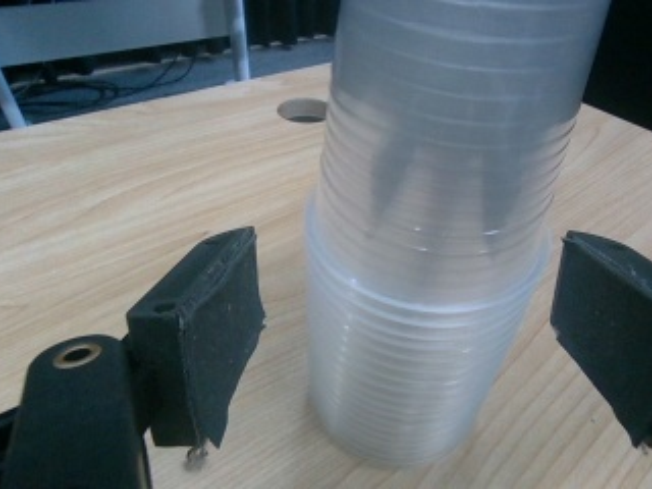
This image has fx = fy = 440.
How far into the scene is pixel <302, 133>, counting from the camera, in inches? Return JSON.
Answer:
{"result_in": 14.1}
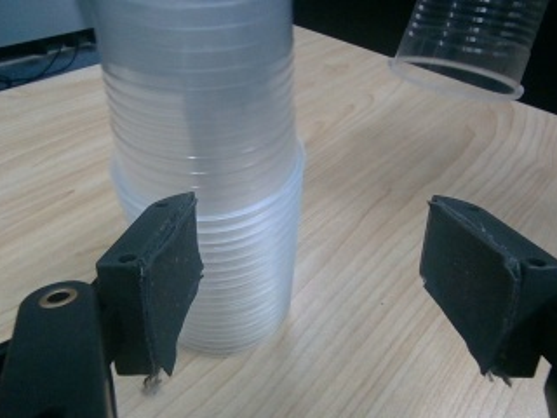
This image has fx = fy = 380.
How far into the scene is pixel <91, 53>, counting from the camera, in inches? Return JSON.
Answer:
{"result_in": 73.1}
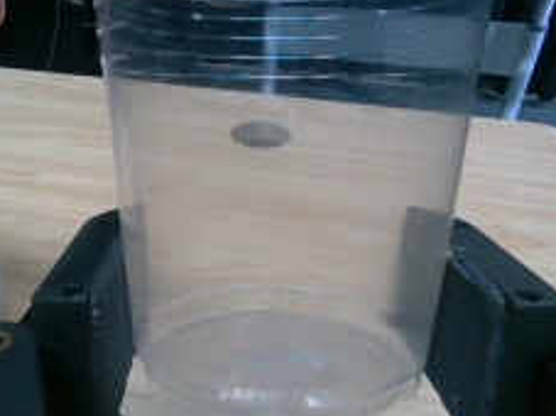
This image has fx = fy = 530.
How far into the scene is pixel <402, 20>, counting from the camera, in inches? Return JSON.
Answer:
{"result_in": 2.5}
